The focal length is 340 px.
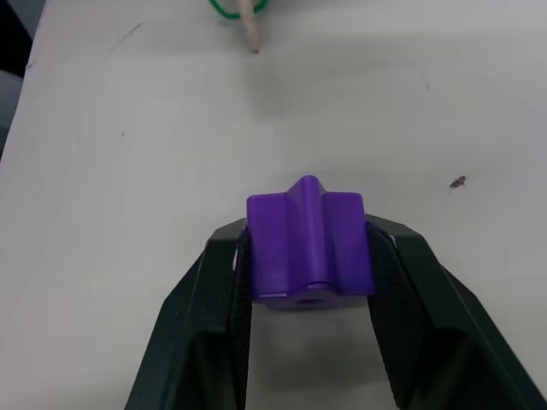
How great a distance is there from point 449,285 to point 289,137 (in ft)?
0.256

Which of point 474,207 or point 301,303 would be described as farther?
point 474,207

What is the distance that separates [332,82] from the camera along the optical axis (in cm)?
13.7

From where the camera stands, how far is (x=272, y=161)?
120 millimetres

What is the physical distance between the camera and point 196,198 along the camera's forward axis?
0.372ft

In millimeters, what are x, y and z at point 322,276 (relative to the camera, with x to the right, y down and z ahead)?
(11, 16, 73)

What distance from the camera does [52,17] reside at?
0.157 meters

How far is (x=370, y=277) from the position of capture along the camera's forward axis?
7.9cm

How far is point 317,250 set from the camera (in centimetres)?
7.5

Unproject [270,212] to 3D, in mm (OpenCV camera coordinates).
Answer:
(-1, 3, 86)

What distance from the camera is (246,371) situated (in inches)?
2.80

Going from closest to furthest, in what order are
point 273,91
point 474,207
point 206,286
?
point 206,286, point 474,207, point 273,91

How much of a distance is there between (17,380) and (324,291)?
0.087 meters

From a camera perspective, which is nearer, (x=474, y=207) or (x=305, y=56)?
(x=474, y=207)

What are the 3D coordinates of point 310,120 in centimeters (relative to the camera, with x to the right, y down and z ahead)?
(1.4, -3.2, 12.8)

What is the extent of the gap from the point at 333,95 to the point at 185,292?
0.101m

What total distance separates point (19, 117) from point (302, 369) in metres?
0.140

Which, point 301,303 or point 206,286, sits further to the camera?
point 301,303

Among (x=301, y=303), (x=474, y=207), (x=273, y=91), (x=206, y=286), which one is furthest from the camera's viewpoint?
(x=273, y=91)

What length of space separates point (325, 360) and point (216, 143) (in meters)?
0.081

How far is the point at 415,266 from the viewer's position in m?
0.068

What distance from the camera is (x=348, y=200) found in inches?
3.42

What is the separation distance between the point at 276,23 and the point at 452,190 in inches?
4.19
